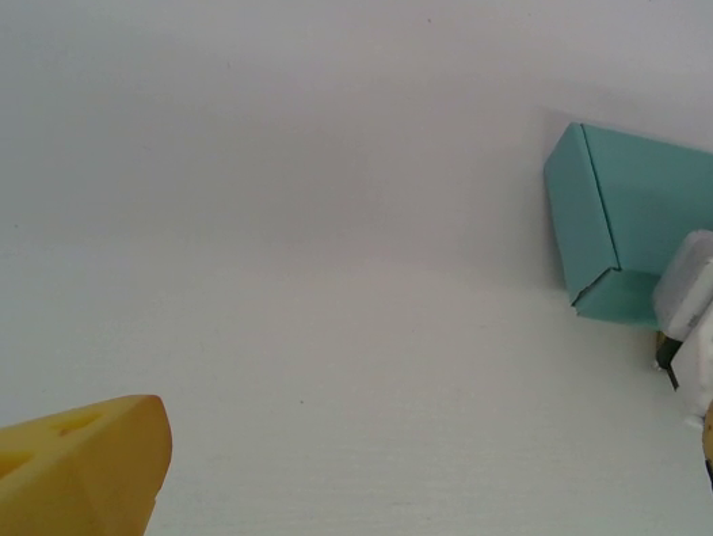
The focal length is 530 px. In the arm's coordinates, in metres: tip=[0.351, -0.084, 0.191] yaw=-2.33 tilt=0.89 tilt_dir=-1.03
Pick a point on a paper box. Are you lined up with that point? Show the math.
Paper box: at (664, 217)
Where the gripper would land, going straight down: (322, 431)
Offset right in the image ≈ 0.168 m
Offset up in the image ≈ 0.109 m
Image right, in the arm's axes = (cos(yaw), sin(yaw)) = (cos(-2.33), sin(-2.33)) = (-0.688, -0.725)
Image up, in the arm's axes = (-sin(yaw), cos(yaw)) = (0.725, -0.688)
Move = offset right × image right + offset up × image up = 0.168 × (-0.688, -0.725) + 0.109 × (0.725, -0.688) = (-0.037, -0.197) m
Goal = tip + move = (0.351, -0.084) + (-0.037, -0.197) = (0.314, -0.281) m
Length of the move = √((-0.037)² + (-0.197)²) = 0.200 m
Lined up (within 0.02 m)? 0.200 ≥ 0.02, so no
